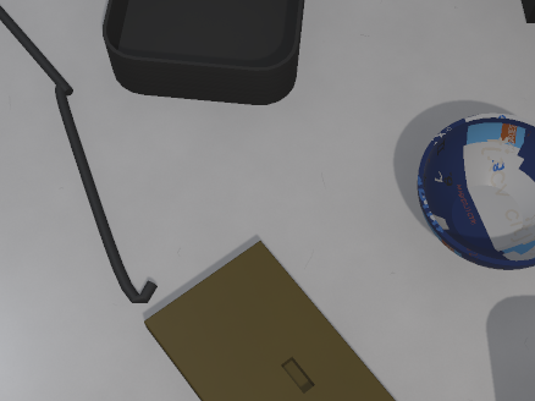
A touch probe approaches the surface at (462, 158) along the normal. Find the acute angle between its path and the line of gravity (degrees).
51 deg

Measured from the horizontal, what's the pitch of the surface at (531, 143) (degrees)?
68 deg

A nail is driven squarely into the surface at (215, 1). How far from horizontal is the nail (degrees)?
90 deg

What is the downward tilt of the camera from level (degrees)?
62 deg

